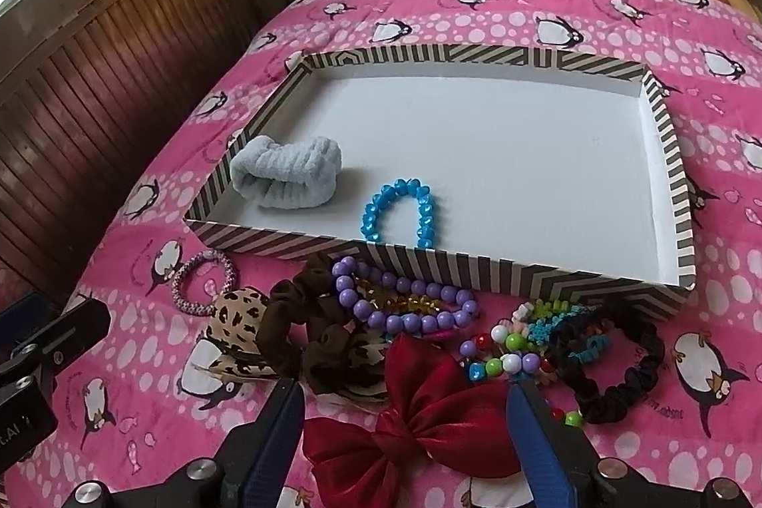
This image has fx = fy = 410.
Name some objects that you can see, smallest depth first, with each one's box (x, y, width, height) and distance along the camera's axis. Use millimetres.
- black scrunchie: [544, 299, 121, 125], 180 mm
- white striped box: [185, 44, 511, 275], 181 mm
- dark brown scrunchie: [257, 254, 126, 140], 195 mm
- colorful bead bracelet: [459, 323, 95, 59], 204 mm
- purple bead bracelet: [331, 256, 147, 79], 216 mm
- light blue plush scrunchie: [230, 135, 111, 74], 264 mm
- pink beaded bracelet: [170, 250, 68, 67], 266 mm
- blue bead bracelet: [360, 178, 75, 71], 273 mm

